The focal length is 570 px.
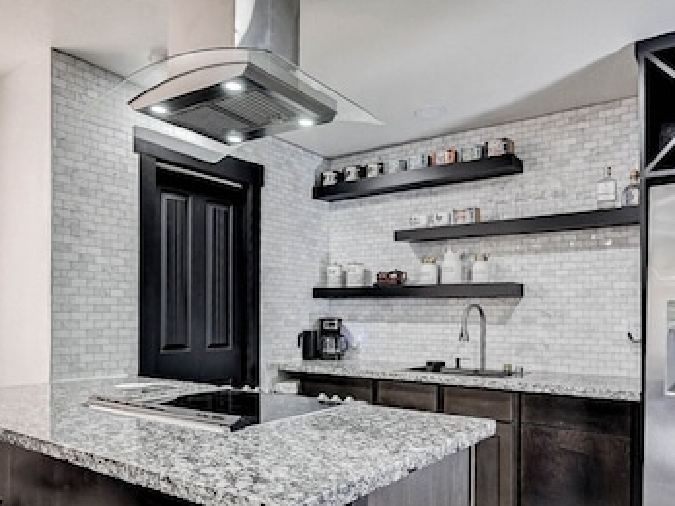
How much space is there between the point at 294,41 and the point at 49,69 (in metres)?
1.60

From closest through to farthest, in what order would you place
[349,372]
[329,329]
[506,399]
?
[506,399] → [349,372] → [329,329]

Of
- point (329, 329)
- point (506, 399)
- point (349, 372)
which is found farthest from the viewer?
point (329, 329)

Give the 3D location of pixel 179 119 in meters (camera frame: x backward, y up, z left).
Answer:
(-2.25, 0.49, 0.59)

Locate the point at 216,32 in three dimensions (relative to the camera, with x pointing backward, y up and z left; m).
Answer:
(-2.08, 0.75, 0.41)

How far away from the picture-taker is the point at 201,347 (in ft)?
12.8

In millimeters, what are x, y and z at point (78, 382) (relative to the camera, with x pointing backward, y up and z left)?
(-2738, -627, 1226)

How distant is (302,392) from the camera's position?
405 cm

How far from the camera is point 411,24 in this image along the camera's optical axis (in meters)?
2.73

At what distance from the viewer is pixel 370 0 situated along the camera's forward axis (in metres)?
2.55

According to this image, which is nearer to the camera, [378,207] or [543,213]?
[543,213]

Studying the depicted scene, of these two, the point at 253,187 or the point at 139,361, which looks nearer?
the point at 139,361

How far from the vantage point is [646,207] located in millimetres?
2579

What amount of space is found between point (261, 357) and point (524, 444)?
1.95 meters

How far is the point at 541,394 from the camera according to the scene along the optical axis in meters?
2.95

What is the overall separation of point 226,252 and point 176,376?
960 mm

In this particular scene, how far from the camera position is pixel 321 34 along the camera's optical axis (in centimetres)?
286

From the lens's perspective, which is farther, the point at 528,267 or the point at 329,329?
the point at 329,329

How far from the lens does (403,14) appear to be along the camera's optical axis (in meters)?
2.65

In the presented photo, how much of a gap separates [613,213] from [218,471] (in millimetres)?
2902

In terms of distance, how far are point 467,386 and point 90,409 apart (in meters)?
2.04

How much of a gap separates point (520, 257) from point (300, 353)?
5.90ft

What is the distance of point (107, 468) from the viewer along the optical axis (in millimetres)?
1279
